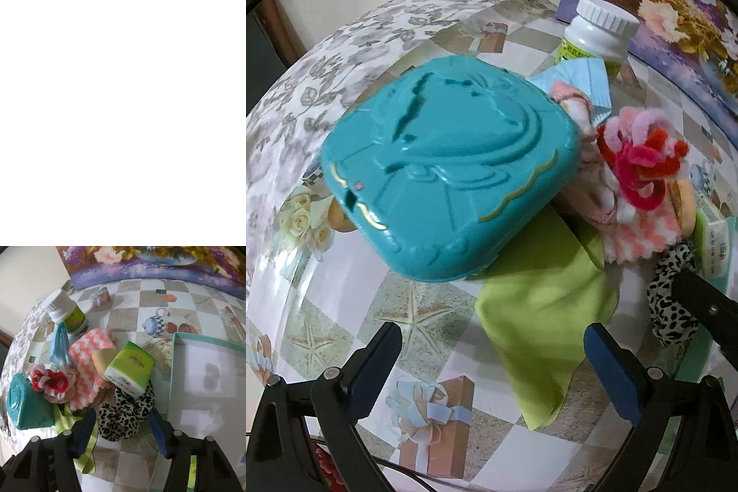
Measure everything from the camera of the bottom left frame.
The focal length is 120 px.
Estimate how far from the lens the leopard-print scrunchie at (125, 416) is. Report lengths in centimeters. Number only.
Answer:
12.3
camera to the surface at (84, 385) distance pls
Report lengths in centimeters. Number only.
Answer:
17.0
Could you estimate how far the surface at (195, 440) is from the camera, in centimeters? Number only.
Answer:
6.2
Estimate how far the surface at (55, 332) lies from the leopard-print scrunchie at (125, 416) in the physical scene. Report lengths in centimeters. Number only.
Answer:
18.1
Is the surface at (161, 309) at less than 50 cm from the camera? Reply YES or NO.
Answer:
YES
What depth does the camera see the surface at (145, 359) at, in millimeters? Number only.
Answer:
148
